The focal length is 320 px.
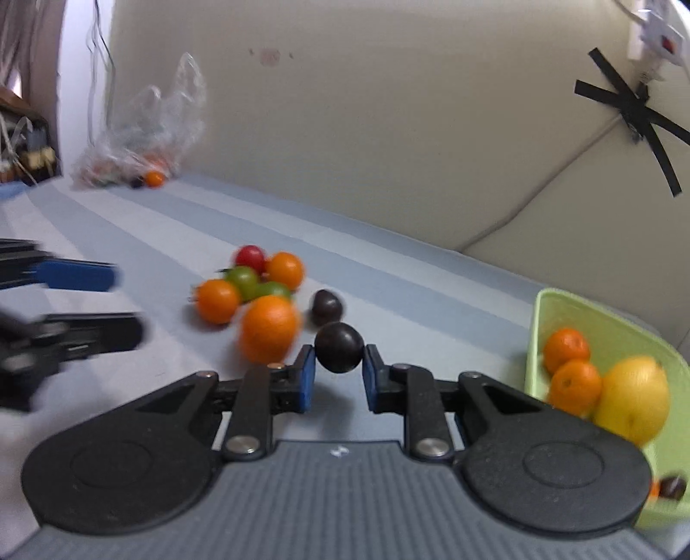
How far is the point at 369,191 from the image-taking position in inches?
16.89

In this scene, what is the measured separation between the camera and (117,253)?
26.9cm

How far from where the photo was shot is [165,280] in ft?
0.81

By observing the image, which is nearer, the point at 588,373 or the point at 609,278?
the point at 588,373

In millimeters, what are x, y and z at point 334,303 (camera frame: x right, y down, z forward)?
(-2, 17, 223)

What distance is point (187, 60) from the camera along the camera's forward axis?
437 millimetres

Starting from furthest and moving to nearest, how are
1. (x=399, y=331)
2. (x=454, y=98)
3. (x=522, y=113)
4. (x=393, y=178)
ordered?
(x=393, y=178), (x=454, y=98), (x=522, y=113), (x=399, y=331)

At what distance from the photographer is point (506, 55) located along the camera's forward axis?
27.1 cm

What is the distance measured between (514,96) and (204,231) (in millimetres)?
394

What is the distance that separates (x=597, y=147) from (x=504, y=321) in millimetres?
251

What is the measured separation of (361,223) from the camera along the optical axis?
0.43 metres

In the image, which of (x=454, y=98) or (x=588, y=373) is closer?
(x=588, y=373)

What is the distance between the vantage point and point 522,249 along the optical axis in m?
0.37

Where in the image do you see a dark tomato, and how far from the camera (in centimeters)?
[339, 347], 13.3 centimeters

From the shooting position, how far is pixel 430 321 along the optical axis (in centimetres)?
25.2

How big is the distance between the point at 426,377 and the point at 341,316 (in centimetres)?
14.0

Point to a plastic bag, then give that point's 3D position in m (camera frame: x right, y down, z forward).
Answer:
[147,129], at (-0.331, -0.259, 0.443)

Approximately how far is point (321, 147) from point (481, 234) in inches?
9.83

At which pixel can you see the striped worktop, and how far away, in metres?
[388, 276], 0.309 metres

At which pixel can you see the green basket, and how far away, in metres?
(561, 310), 0.206 metres

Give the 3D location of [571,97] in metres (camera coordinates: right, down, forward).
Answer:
(0.272, -0.212, 0.256)

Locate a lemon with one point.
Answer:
[634, 399]
